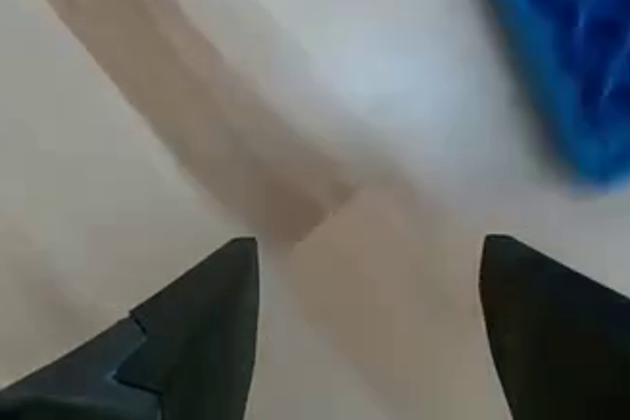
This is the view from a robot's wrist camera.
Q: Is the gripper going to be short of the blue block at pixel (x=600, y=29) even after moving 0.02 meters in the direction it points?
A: yes
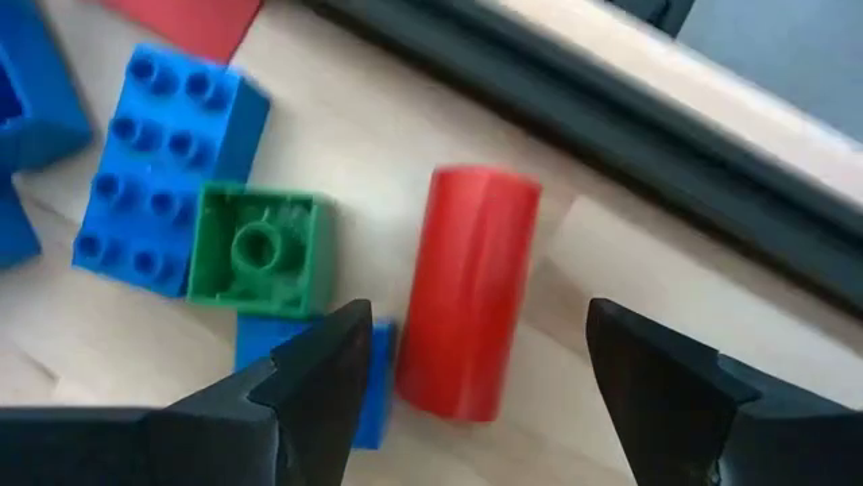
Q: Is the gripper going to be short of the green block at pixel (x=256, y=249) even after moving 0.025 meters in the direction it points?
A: no
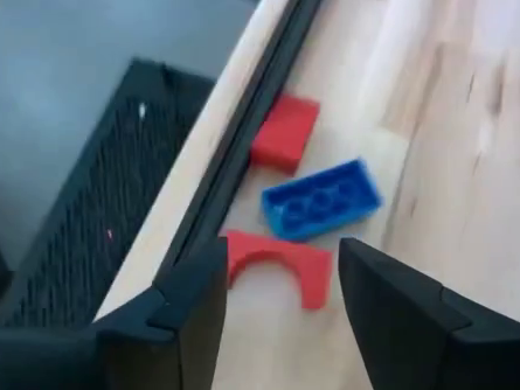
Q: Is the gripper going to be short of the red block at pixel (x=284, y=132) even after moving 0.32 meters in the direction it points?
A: no
